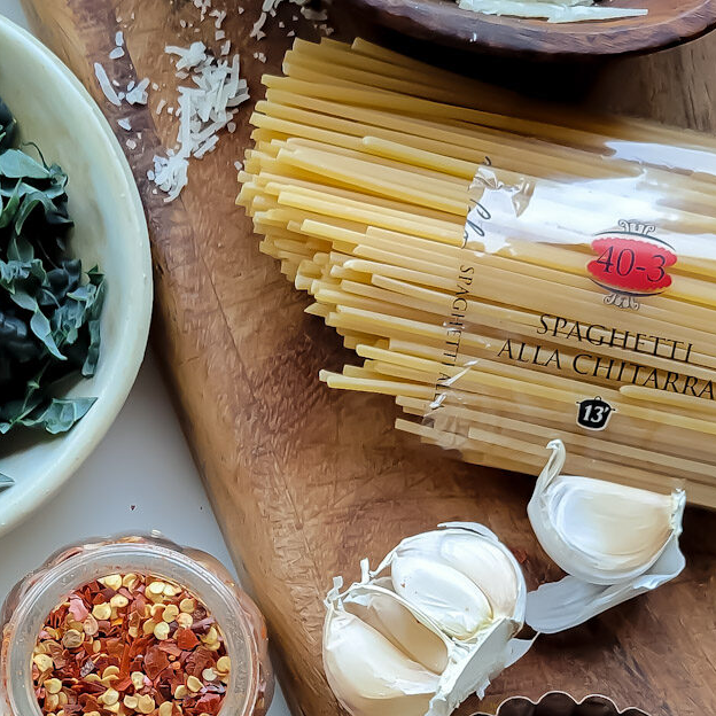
the spot at pixel (x=370, y=624) to the garlic clove located at (x=600, y=523) dist ... 5 cm
estimated depth of the garlic clove located at (x=600, y=523) ... 37 cm
depth reading for the spot at pixel (x=532, y=32) ... 35 cm
direct distance the spot at pixel (x=532, y=32)–the spot at pixel (x=614, y=188) ... 4 cm
the spot at pixel (x=614, y=188) depth (from camera) ... 37 cm
